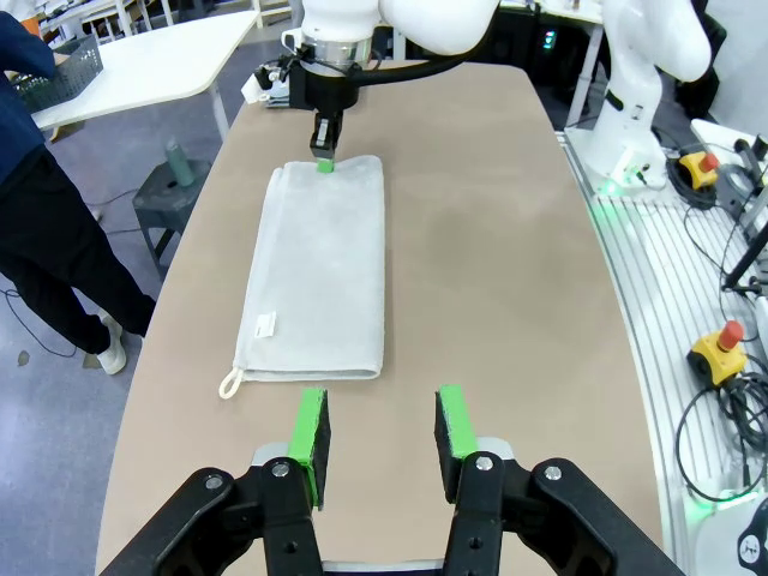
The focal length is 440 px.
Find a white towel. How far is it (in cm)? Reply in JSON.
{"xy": [313, 312], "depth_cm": 50.6}
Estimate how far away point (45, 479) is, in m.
1.151
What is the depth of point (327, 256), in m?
0.554
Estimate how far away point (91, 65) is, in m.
1.030
